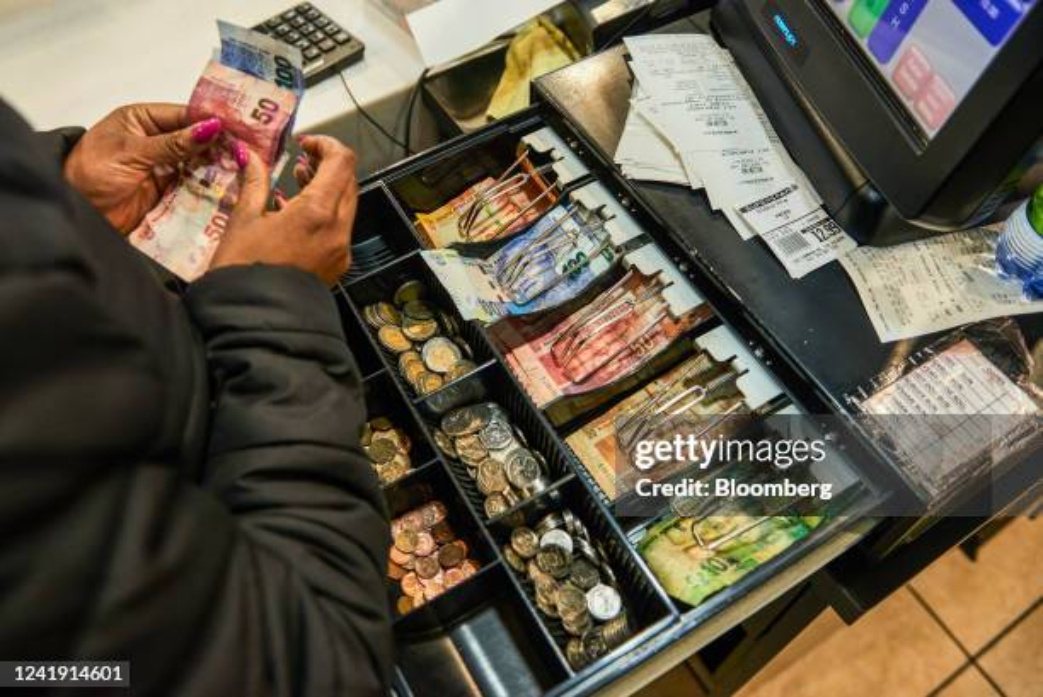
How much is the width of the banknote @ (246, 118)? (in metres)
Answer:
0.059 metres
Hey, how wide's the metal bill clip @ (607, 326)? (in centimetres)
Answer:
4.1 centimetres
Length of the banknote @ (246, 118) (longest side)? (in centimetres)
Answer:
15.1 centimetres
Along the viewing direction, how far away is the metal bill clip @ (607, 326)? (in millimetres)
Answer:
718 millimetres
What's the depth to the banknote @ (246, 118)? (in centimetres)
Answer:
63.6 centimetres
